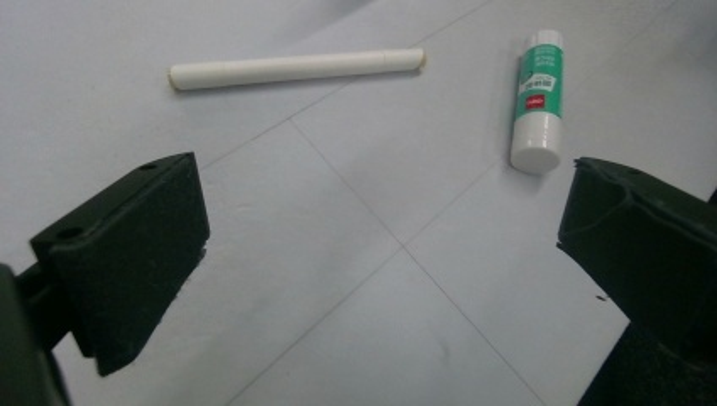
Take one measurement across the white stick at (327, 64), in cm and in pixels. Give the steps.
True size ≈ 14.6 cm
Endpoints: (169, 78), (425, 57)
Size in the image = √((425 − 169)² + (78 − 57)²) = 257 px
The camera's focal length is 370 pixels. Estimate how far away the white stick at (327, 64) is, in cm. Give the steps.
Distance = focal length × true size ÷ size in the image = 370 × 14.6 ÷ 257 = 21.0 cm
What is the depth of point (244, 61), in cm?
19.9
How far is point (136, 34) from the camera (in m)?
0.202
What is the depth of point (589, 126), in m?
0.241
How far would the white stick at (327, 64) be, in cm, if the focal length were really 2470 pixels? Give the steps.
Distance = focal length × true size ÷ size in the image = 2470 × 14.6 ÷ 257 = 140.3 cm
